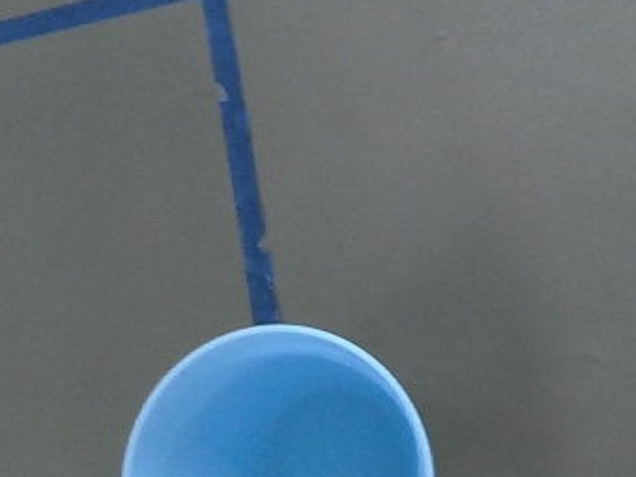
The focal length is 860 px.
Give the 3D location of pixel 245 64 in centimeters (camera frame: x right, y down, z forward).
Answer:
(-2.6, -6.4, 32.5)

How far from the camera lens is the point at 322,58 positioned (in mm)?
319

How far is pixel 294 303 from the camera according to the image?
30.5 cm

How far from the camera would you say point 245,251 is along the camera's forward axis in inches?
12.29

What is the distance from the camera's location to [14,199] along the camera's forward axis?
33.4 cm

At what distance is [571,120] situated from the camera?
0.971ft

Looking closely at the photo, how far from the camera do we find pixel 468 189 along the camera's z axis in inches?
11.79

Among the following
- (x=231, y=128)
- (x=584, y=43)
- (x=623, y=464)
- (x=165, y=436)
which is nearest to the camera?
(x=165, y=436)

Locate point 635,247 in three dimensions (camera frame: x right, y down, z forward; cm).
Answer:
(10.7, 0.3, 28.4)

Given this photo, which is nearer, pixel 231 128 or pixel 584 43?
pixel 584 43

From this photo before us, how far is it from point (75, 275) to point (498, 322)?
153 mm

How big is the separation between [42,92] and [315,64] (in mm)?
105

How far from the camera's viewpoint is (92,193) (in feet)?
1.077

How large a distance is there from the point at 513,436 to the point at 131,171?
0.167 metres

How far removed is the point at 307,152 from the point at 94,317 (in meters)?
0.097

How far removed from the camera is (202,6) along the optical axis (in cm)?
33.2

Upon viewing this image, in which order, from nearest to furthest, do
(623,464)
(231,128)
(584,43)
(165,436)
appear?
(165,436) < (623,464) < (584,43) < (231,128)

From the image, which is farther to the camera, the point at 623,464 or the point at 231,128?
the point at 231,128

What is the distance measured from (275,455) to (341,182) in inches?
3.81

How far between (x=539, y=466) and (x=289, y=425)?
0.084 m

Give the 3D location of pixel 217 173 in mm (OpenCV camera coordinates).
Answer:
(-36, -24, 320)

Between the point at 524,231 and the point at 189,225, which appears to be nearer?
the point at 524,231

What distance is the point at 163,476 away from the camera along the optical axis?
9.30 inches
